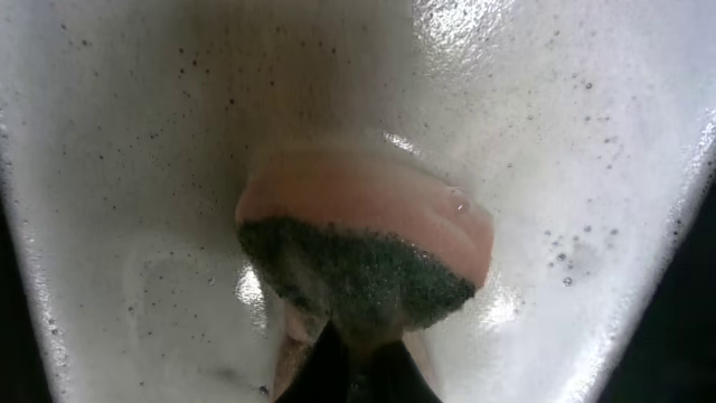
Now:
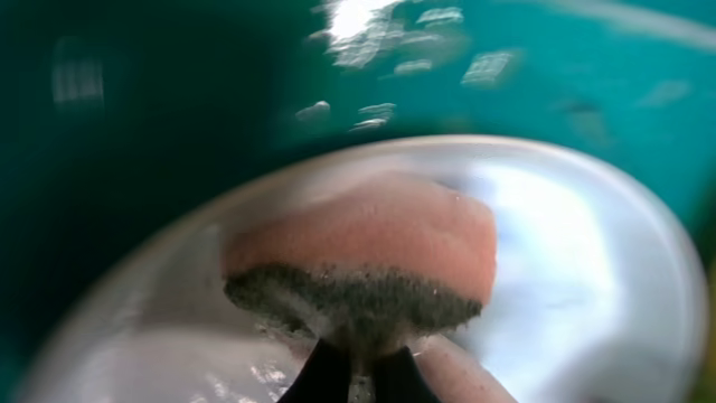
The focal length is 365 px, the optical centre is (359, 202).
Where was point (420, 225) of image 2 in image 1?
moved
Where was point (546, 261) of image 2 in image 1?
out of view
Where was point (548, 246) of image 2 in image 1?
out of view
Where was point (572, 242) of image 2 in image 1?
out of view
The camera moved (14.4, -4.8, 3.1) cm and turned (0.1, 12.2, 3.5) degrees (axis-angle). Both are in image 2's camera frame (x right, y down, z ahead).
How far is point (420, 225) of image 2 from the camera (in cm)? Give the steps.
Same point in image 1: it moved, so can't triangulate
Estimated depth ~ 9.0 cm
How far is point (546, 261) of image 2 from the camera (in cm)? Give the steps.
Same point in image 1: out of view, so can't triangulate
Estimated depth ~ 10.7 cm
